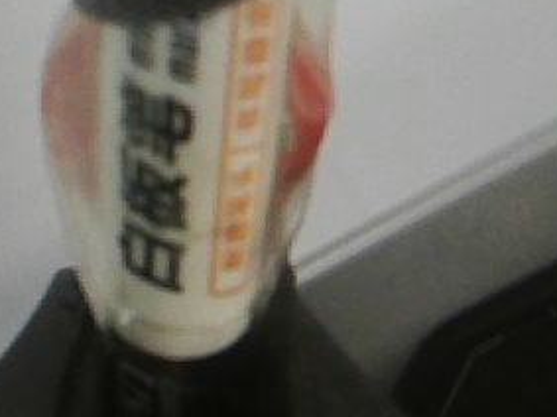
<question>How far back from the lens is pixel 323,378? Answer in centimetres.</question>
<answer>9.6 cm</answer>
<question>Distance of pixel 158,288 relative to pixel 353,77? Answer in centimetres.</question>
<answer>21.1 cm</answer>
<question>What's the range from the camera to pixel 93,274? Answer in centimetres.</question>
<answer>10.1 cm</answer>
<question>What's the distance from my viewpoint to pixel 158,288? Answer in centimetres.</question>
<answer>9.4 cm</answer>
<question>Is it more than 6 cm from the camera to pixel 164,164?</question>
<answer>yes</answer>
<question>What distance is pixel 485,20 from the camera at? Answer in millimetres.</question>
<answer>303 mm</answer>
